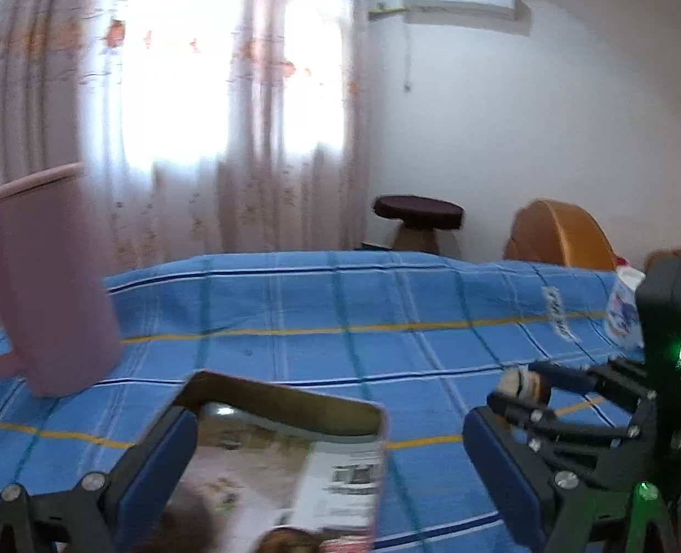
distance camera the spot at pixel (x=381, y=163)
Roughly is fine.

251 cm

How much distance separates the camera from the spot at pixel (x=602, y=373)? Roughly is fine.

17 cm

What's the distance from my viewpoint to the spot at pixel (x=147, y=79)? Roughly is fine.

80 cm

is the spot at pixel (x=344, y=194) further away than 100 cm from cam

yes

